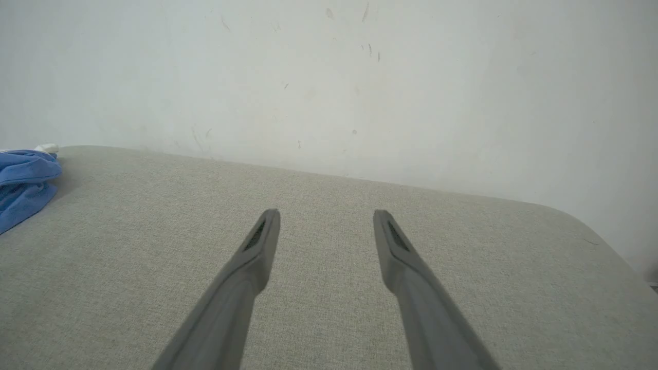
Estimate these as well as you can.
more distant: the point at column 377, row 310 or the point at column 565, row 233: the point at column 565, row 233
more distant: the point at column 483, row 141 or the point at column 59, row 184: the point at column 483, row 141
depth of the point at column 591, row 147: 0.486 m
depth to the point at column 284, row 117: 0.564 m
the point at column 563, row 83 camera range: 0.435 m
